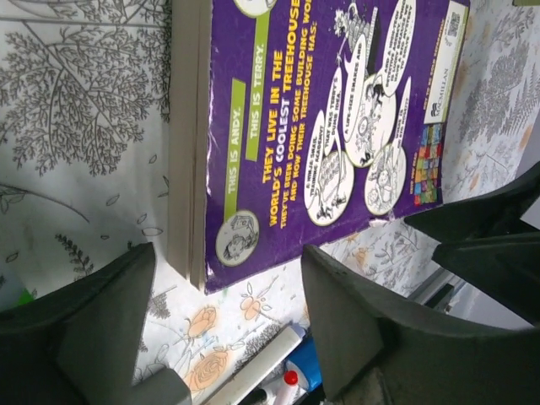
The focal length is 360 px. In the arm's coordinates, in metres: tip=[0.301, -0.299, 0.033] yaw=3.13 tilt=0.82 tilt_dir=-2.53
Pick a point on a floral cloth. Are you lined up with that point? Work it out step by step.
Floral cloth: pixel (21, 83)
Where the gripper would land if lowered straight down: (225, 252)
Gap right in the picture: about -0.057 m
Gap up in the picture: about 0.068 m
Picture right, in the arm's axes = (cos(yaw), sin(yaw)) = (cos(3.13), sin(3.13)) = (-1.000, 0.012)
Picture up, in the arm's axes = (-sin(yaw), cos(yaw)) = (-0.012, -1.000)
Move = gap right * picture right + gap up * picture up = -0.057 * (-1.000, 0.012) + 0.068 * (-0.012, -1.000) = (0.056, -0.069) m
Target = tip + move = (0.301, -0.299) + (0.056, -0.069) = (0.357, -0.368) m
Distance to move = sqrt(0.056^2 + (-0.069)^2) = 0.089 m
Lined up (within 0.02 m)? 0.089 >= 0.02, so no
